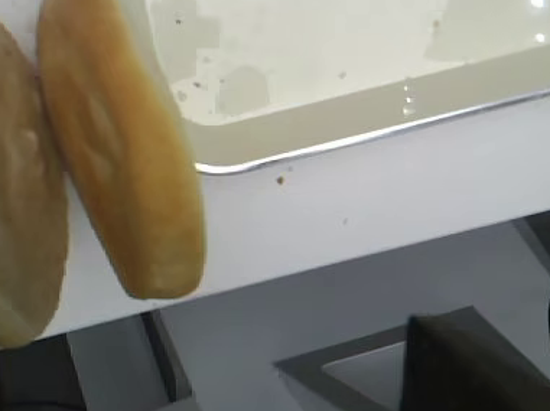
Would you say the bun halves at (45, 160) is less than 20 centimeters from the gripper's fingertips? Yep
